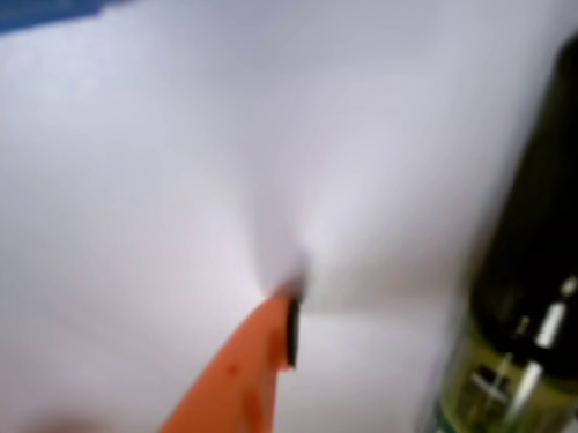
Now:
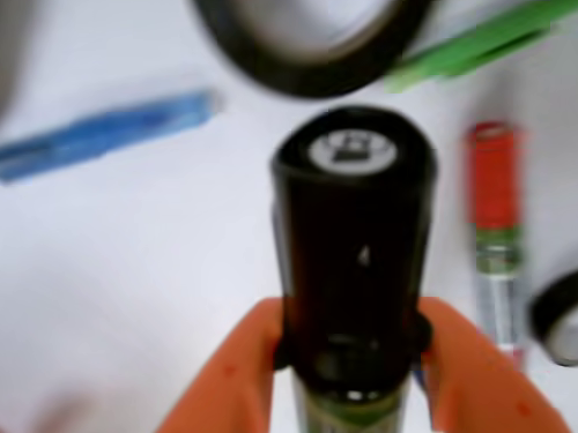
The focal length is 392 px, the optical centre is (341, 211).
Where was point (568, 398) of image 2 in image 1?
out of view
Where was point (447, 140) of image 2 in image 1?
out of view
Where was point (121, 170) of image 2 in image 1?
out of view
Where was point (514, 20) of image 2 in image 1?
out of view
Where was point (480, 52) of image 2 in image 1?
out of view
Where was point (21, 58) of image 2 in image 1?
out of view
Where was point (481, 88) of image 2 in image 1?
out of view
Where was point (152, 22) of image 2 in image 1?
out of view
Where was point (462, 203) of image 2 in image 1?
out of view
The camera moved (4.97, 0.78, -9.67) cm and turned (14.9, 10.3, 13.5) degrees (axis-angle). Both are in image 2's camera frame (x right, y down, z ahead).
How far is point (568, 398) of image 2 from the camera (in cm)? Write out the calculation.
Match in image 1: out of view, so can't triangulate
Depth by eye ~ 25.9 cm
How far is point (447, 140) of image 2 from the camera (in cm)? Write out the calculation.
Match in image 1: out of view, so can't triangulate
Depth by eye ~ 16.0 cm
